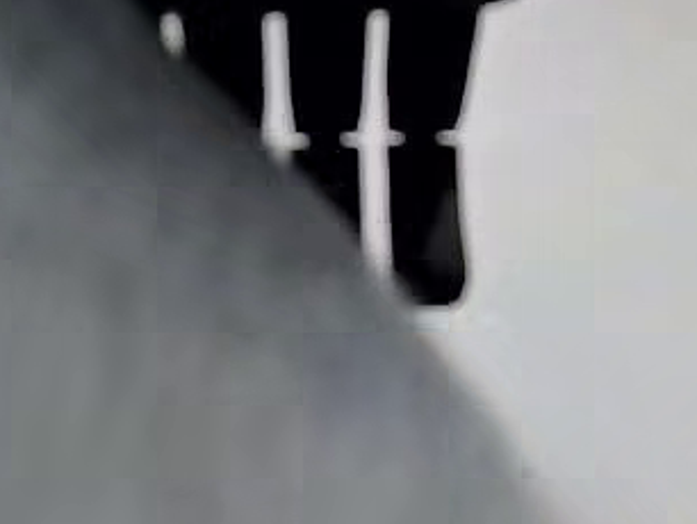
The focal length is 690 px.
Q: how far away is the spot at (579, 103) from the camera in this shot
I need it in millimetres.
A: I'd say 441 millimetres.
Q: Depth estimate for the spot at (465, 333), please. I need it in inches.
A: The depth is 19.4 inches.
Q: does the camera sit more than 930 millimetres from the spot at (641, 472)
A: No.
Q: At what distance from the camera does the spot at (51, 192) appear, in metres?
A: Its depth is about 0.063 metres.
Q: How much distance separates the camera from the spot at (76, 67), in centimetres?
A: Around 6.3 centimetres.
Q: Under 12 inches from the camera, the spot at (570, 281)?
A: No.
